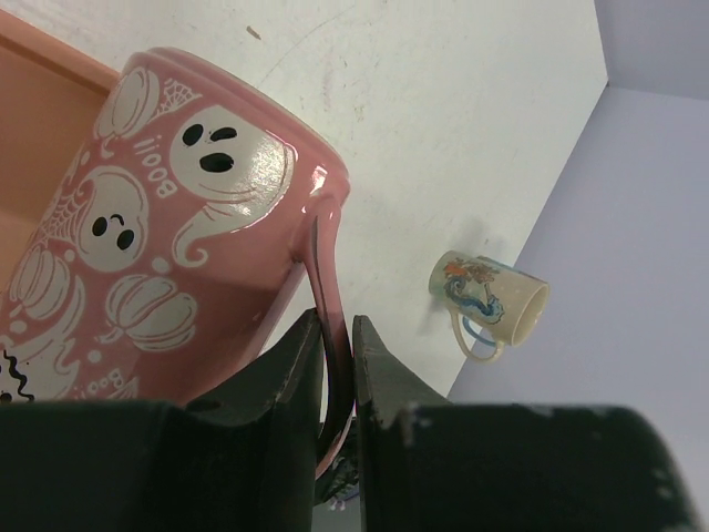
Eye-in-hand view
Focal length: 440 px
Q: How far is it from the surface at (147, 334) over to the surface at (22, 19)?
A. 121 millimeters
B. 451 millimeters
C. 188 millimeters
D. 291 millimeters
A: C.
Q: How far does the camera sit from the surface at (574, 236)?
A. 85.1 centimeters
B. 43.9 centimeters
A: A.
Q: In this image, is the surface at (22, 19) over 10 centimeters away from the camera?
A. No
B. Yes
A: B.
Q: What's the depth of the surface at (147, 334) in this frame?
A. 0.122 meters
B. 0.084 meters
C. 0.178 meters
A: A.
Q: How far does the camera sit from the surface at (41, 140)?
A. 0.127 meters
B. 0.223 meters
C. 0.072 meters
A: B.
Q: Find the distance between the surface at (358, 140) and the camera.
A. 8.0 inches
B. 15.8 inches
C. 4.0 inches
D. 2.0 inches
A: B.
